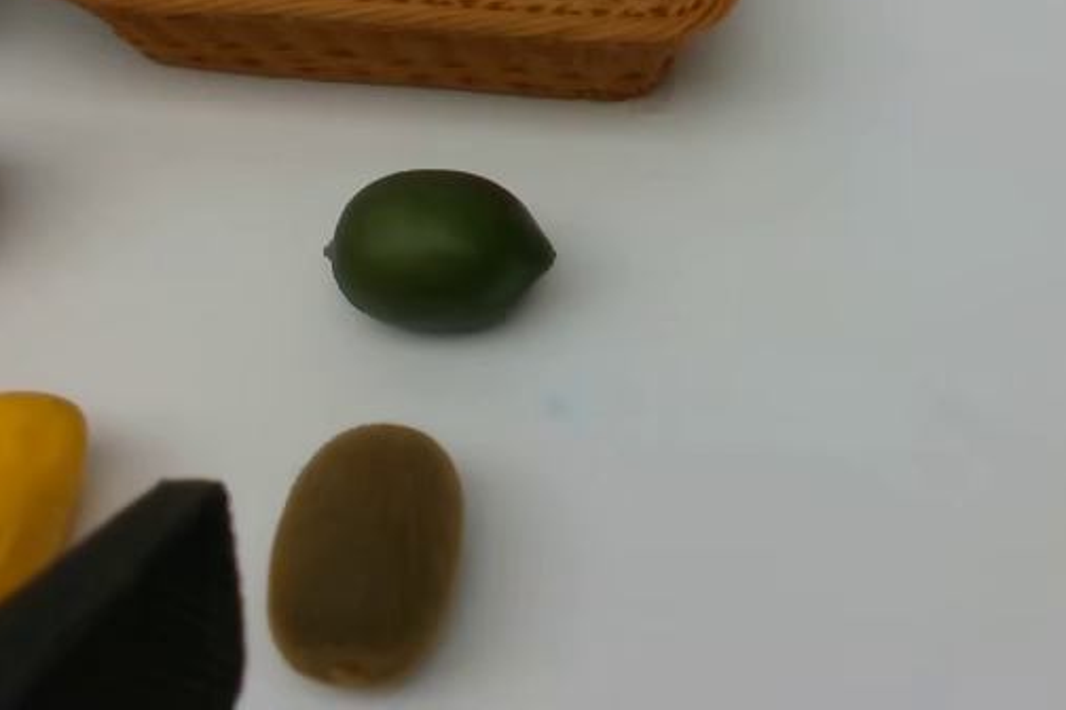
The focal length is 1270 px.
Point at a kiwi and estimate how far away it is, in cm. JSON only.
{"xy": [364, 550], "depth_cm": 36.4}
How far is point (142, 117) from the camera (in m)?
0.56
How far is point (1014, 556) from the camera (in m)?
0.41
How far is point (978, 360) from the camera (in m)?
0.47
